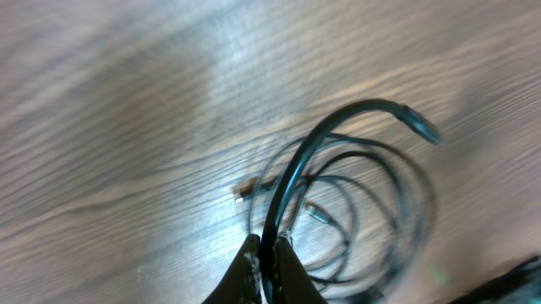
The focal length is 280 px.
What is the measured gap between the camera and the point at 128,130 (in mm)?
214

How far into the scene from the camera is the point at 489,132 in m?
0.319

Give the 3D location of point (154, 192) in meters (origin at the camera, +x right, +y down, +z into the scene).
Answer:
(-0.101, 0.034, 0.236)

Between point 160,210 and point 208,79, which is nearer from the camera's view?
point 208,79

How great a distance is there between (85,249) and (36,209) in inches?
2.00

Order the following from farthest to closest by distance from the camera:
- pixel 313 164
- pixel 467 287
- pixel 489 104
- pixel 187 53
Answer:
pixel 467 287
pixel 489 104
pixel 313 164
pixel 187 53

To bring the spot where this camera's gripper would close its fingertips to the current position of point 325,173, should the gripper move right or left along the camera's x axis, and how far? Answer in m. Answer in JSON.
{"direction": "right", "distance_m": 0.055}

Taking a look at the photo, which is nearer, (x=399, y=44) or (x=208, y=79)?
(x=208, y=79)

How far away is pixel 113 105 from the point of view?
206 mm

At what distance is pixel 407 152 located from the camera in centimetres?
29.6

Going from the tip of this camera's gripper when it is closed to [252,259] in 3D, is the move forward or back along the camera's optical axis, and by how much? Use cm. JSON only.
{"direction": "back", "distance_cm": 2.2}

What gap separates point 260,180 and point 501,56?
288mm

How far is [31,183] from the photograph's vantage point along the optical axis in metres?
0.208

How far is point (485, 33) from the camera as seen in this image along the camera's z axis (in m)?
0.275

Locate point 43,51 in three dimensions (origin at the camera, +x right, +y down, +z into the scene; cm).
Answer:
(-15.5, -6.8, 18.5)

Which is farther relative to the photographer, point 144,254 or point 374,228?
point 374,228

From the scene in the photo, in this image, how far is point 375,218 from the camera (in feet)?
1.030

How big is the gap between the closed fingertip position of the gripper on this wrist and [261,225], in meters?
0.184

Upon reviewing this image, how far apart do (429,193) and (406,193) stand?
0.035 m

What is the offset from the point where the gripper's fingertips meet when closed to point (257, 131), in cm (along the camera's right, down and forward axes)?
(-1.1, -5.2, 14.8)

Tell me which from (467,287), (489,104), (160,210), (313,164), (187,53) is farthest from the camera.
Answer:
(467,287)

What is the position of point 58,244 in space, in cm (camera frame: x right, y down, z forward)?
(-17.8, 7.7, 22.7)

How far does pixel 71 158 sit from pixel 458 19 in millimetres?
364

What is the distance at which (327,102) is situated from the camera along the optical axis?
9.94 inches

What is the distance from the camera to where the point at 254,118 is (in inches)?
9.40

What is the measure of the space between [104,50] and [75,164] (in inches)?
3.57

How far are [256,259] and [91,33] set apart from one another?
0.657 ft
